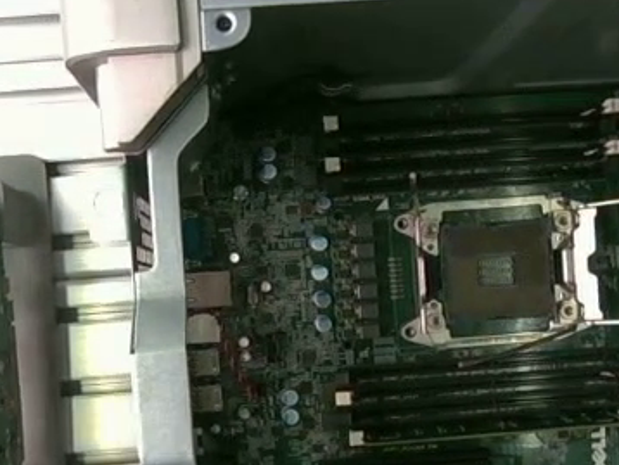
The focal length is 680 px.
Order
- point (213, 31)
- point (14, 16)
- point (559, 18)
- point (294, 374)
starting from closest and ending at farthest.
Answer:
point (213, 31)
point (559, 18)
point (294, 374)
point (14, 16)

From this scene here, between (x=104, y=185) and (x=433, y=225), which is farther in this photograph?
(x=433, y=225)

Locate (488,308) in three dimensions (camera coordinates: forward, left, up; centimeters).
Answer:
(35.7, -9.2, -4.0)

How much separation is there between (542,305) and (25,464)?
11.25 inches

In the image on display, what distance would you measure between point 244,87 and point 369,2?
0.366 feet

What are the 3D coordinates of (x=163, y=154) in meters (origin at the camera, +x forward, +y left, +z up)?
(0.217, 0.047, 0.024)

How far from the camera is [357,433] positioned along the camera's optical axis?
32.9cm

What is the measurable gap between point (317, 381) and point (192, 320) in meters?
0.075

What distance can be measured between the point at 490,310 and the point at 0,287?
0.246 meters

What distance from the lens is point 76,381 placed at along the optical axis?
14.04 inches

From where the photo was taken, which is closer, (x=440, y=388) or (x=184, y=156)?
(x=184, y=156)

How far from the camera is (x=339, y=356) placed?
0.350 m

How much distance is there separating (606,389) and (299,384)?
15.8 cm

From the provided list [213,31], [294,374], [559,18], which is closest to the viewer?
[213,31]

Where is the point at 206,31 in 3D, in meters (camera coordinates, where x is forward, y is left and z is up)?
(0.209, 0.031, 0.059)

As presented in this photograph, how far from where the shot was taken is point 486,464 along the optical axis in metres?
0.344

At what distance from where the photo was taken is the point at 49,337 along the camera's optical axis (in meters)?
0.353

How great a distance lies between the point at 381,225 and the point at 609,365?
13.9 cm

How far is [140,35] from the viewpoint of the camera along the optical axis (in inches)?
8.04

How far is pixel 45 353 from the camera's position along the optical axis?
0.352m

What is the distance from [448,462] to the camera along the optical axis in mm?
345

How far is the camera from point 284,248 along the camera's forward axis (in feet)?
1.157

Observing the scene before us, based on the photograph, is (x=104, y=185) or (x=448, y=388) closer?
(x=104, y=185)
